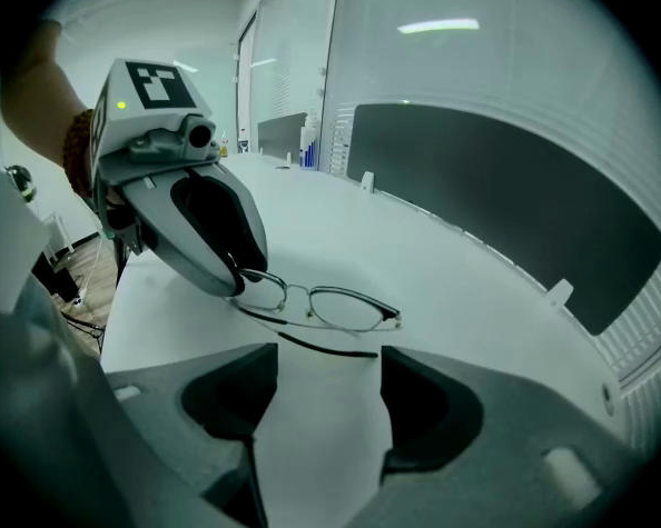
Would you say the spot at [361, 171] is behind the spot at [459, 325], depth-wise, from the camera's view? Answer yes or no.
yes
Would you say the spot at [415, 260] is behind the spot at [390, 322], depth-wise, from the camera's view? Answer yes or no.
yes
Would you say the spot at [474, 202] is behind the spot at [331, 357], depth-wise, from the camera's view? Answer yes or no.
yes
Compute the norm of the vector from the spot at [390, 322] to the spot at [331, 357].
roughly 6.7cm
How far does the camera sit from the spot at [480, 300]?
roughly 18.3cm
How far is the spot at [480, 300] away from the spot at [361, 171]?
roughly 47.7cm
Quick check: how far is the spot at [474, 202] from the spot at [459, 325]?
roughly 27.9cm
